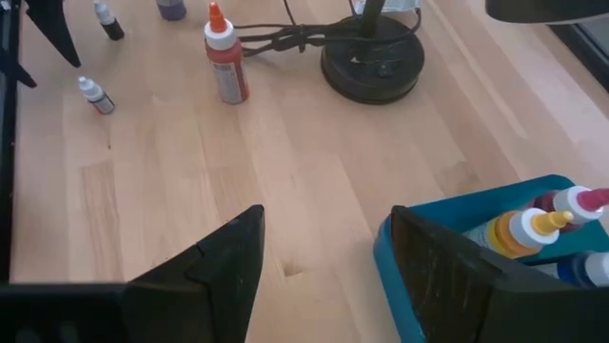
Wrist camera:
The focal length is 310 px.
### I need to know: is the spot at pixel (437, 309) nearer the camera than the spot at pixel (587, 76) is? True or false?
True.

### I need to know: is the spot at pixel (413, 246) nearer the camera than the spot at pixel (212, 155) is? True or false?
True.

### I need to know: is the spot at pixel (309, 70) nearer the camera than the spot at pixel (310, 171) is? True or false?
False.

### What's the camera's distance to the spot at pixel (96, 64)? Use centimeters. Reply in plain English.
That's 37.9 cm.

### Please give distance of the spot at pixel (437, 309) from the spot at pixel (413, 246). Use centimeters. Reply in plain English.
approx 1.7 cm

